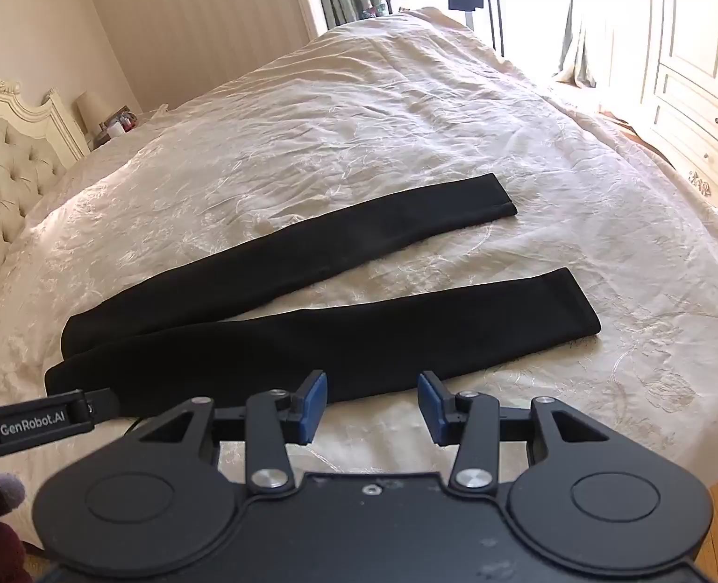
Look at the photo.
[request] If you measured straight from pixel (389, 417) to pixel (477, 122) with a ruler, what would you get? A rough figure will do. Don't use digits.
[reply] Fifty-five centimetres
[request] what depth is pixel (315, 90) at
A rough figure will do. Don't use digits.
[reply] Eighty-eight centimetres
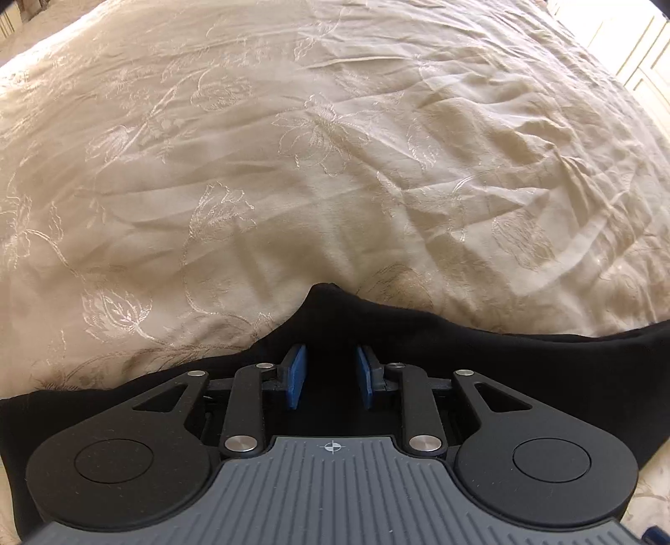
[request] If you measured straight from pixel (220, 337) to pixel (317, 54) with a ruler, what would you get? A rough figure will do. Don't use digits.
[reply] Twenty-six centimetres
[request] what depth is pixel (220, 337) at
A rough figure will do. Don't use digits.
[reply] Sixteen centimetres
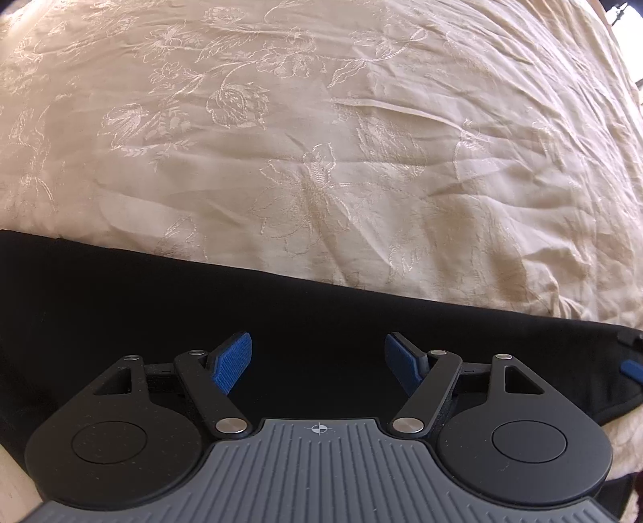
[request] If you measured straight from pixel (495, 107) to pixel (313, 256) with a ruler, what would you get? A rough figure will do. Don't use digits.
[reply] Twenty-four centimetres
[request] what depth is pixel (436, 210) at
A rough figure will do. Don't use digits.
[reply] Twenty centimetres
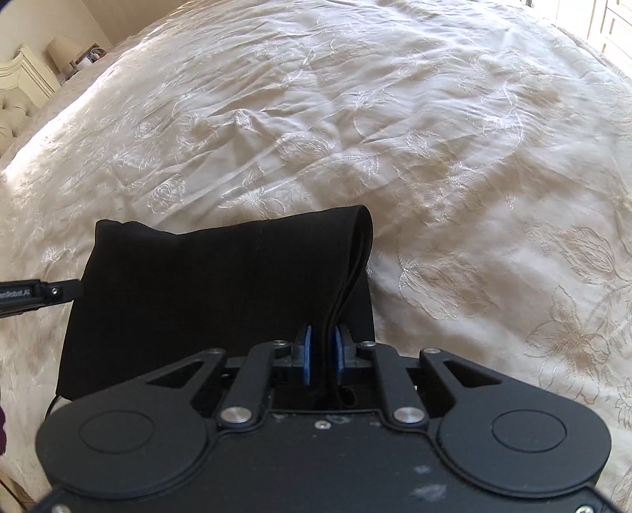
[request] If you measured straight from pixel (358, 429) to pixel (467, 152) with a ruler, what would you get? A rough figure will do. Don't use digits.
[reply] Twenty-two centimetres
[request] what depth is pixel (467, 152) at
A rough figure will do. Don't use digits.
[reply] Twenty-one centimetres
